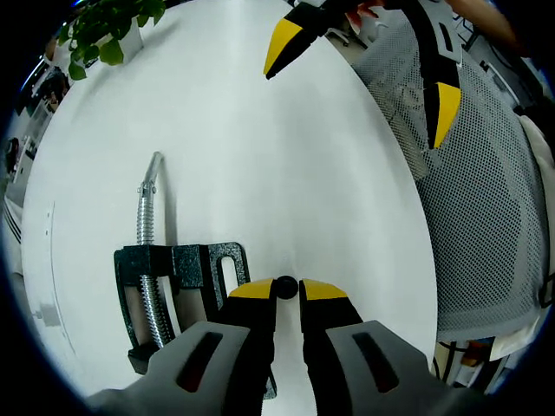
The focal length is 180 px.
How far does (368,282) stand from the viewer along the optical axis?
0.133 m

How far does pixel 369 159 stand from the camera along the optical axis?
16.9 centimetres

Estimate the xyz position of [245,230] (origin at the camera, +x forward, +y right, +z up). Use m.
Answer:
(0.140, -0.030, -0.023)

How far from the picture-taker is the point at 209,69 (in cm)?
20.2

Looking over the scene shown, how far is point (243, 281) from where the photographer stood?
0.405 feet

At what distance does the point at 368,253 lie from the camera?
14.0cm

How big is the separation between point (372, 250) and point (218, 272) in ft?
0.415

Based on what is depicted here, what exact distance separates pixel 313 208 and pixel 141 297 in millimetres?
156

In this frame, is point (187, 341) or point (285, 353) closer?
point (187, 341)

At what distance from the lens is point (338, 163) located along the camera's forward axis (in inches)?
6.46

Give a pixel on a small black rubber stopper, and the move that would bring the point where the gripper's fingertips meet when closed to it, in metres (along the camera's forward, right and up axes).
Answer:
(284, 286), offset (0.010, -0.003, -0.004)

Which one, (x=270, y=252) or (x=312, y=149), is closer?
(x=270, y=252)

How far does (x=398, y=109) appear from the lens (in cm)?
19.1

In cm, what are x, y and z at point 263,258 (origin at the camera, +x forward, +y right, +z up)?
(13.4, -1.6, -4.3)

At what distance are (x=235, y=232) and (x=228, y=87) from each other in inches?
6.98

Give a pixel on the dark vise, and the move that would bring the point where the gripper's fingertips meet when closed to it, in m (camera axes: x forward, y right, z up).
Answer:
(174, 277), offset (-0.013, -0.079, 0.006)

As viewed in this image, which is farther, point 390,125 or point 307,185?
point 390,125

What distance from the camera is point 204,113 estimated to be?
0.174m

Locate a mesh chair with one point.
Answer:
[485,217]

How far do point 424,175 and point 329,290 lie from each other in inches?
7.43
